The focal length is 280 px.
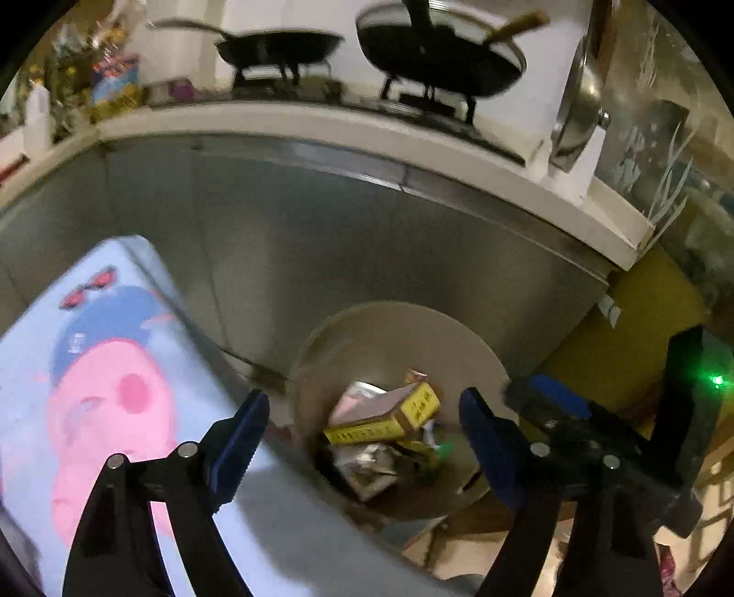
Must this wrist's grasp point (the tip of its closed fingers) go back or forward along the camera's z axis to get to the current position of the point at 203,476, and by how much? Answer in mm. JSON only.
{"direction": "back", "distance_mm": 69}

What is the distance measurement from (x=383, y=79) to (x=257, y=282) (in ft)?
2.29

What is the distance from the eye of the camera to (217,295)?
0.63m

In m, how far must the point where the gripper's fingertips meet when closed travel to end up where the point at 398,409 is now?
0.08

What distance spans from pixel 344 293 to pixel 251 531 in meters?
0.42

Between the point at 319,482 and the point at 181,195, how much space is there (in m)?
0.57

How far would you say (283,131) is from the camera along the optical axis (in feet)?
1.04

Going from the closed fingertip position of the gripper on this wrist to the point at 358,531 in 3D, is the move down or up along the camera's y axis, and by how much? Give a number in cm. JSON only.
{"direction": "down", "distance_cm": 9.4}

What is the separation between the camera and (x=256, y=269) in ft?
1.73

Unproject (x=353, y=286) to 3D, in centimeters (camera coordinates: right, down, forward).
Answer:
(-1.7, -5.0, 48.6)

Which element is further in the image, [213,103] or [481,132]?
[481,132]

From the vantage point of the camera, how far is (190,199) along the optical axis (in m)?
0.45

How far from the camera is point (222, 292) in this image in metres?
0.61

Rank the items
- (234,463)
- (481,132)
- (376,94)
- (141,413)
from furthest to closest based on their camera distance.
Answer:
(376,94), (481,132), (141,413), (234,463)

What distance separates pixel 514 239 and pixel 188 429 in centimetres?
42.3

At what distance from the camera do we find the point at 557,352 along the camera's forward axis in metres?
0.46

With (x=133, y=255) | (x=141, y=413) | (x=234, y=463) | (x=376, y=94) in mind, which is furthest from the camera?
(x=376, y=94)

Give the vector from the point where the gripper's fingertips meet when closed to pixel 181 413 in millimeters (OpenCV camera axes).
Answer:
(-121, 32, 21)

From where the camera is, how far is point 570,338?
0.43m

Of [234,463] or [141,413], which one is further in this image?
[141,413]

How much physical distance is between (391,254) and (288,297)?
241 millimetres

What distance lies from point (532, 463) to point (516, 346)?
0.47m

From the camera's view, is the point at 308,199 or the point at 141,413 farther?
the point at 308,199

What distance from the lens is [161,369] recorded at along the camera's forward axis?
16.6cm

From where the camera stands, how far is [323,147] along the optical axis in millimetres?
335

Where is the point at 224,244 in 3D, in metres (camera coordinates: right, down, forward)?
(-0.281, -0.143, 0.506)

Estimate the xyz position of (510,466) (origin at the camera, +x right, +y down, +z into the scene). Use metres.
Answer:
(0.043, 0.044, 0.065)
